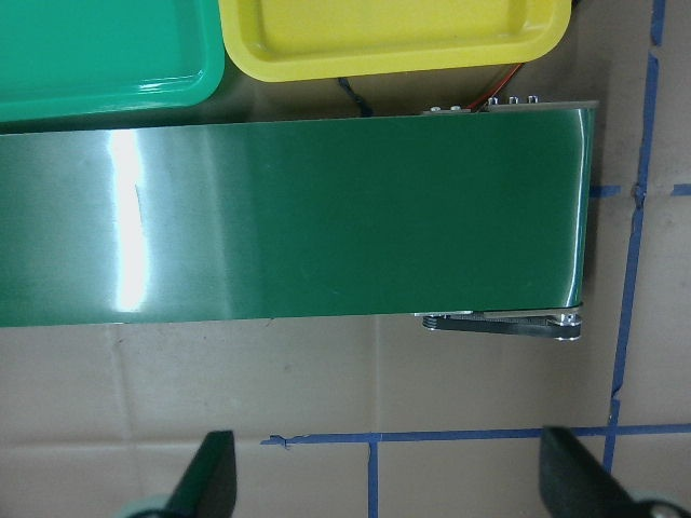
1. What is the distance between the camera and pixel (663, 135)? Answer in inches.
~16.7 inches
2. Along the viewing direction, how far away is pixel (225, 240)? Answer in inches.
~14.7 inches
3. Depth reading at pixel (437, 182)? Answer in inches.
~14.3 inches
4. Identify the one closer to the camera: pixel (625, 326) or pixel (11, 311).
pixel (11, 311)
